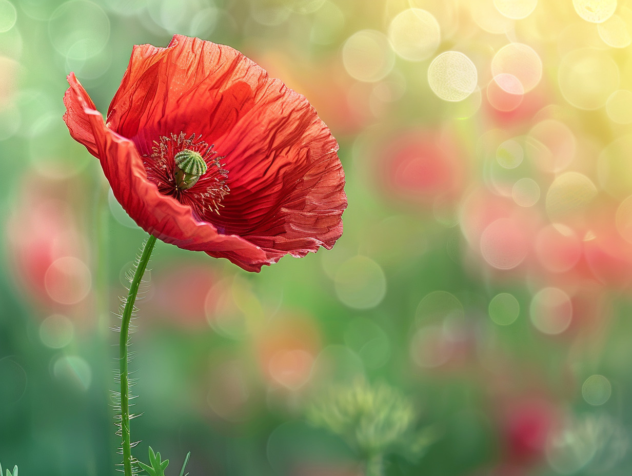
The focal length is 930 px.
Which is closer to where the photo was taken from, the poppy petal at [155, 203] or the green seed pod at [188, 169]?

the poppy petal

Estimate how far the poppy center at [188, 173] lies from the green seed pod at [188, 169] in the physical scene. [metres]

0.002 metres

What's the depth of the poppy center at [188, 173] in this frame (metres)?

0.242 metres

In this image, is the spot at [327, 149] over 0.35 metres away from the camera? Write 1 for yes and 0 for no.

0

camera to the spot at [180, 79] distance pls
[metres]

0.253 metres

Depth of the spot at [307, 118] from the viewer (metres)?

0.260 metres

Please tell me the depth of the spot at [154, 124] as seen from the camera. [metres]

0.258 metres

